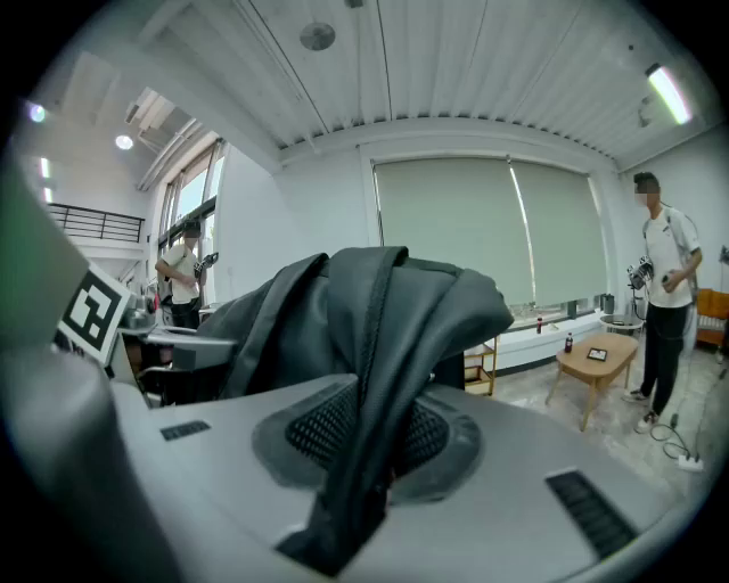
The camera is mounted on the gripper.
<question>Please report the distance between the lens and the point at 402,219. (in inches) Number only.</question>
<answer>70.2</answer>
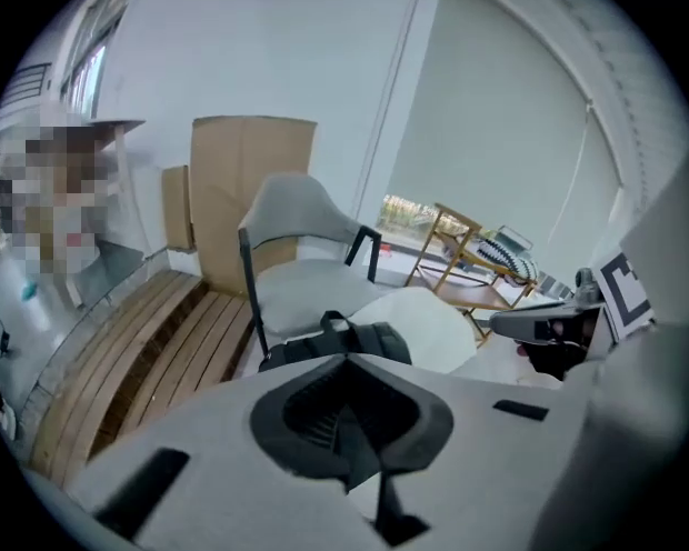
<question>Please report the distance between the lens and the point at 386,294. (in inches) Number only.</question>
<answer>24.2</answer>
